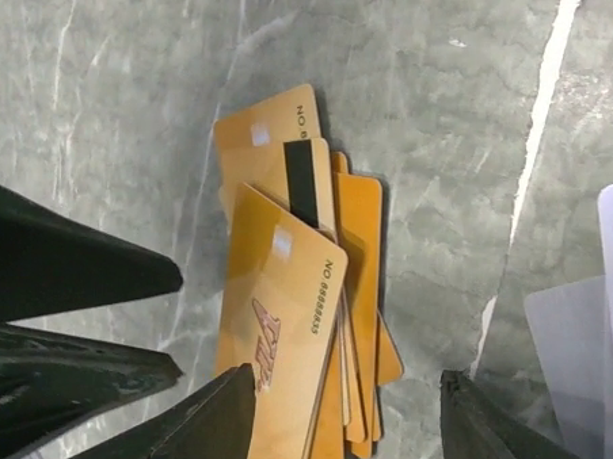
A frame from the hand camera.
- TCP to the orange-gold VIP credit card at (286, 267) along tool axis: 0.045 m
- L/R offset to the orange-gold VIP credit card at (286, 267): 0.019 m to the left
